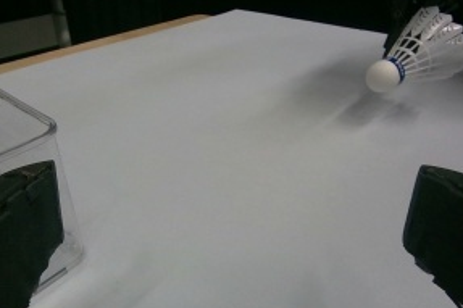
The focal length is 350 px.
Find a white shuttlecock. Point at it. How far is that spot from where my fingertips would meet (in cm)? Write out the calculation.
Where the fingertips would meet: at (231, 183), depth ≈ 11.2 cm
White shuttlecock: at (426, 57), depth ≈ 28.4 cm
Ahead = object depth − fingertip depth = 28.4 − 11.2 = 17.2 cm
Right of the fingertips ≈ 17.7 cm
Down from the fingertips ≈ -9.3 cm
Distance = √(ahead² + right² + down²) = √(17.2² + 17.7² + (-9.3)²) = 26.4 cm
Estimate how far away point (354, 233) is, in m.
0.203
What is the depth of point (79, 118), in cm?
31.2
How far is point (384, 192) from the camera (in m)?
0.234
